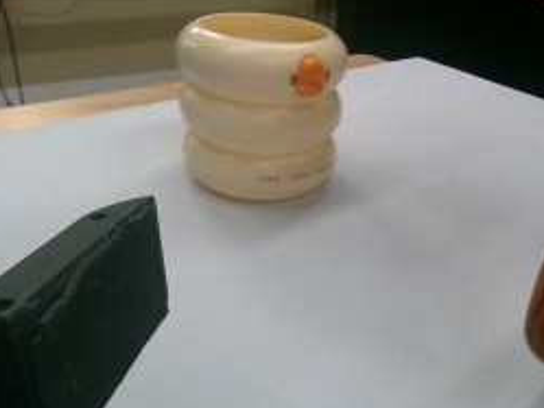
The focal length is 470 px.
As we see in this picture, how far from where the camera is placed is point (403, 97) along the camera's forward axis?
0.496 meters

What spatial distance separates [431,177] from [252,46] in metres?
0.167

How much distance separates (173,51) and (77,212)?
4.760ft

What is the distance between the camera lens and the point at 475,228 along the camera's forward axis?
0.933 feet

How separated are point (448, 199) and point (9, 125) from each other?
36.8 cm

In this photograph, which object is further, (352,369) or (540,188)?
(540,188)

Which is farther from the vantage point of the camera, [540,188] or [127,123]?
[127,123]

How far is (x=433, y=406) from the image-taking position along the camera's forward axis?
179 millimetres

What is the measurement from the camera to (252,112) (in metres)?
0.273

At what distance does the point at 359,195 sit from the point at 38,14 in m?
1.391

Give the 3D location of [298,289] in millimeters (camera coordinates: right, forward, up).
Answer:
(14, 238, -43)

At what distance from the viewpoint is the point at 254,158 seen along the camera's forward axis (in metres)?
0.287

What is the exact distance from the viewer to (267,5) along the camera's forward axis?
1.721 meters

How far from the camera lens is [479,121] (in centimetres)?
44.3

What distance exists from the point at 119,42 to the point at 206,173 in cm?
139.4

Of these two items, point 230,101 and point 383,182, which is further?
point 383,182

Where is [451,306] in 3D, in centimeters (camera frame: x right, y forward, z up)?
(9.0, 22.7, -5.2)

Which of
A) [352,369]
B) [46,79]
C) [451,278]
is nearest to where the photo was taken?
[352,369]

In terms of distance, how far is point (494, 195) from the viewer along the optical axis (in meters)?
0.321

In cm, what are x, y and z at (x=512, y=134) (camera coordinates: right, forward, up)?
(22.6, 41.7, 6.6)

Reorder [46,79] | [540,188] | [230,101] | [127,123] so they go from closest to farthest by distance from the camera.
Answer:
1. [230,101]
2. [540,188]
3. [127,123]
4. [46,79]

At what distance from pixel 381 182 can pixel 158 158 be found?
16.0cm

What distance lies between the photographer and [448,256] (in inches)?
10.25
